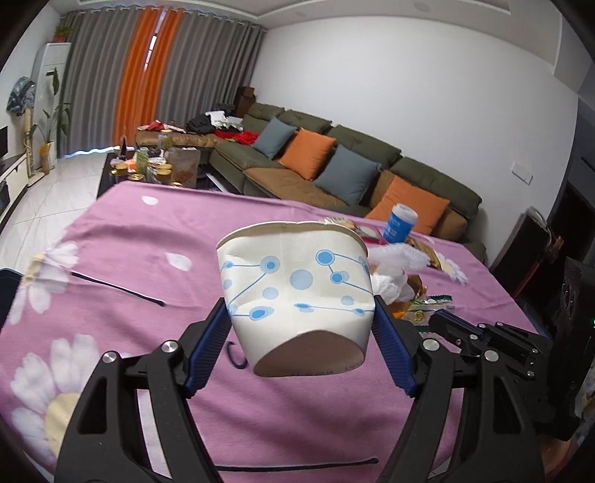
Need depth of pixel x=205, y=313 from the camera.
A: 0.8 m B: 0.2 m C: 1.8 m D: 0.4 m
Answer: B
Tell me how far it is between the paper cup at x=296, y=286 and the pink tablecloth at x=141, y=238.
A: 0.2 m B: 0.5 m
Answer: A
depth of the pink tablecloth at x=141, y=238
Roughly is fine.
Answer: 0.2 m
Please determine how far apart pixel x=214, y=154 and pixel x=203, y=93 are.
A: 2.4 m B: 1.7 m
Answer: B
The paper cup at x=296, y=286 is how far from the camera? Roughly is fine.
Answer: 0.1 m
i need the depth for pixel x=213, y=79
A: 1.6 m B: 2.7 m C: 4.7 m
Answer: B
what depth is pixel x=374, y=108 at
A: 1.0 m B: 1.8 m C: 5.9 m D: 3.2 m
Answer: B
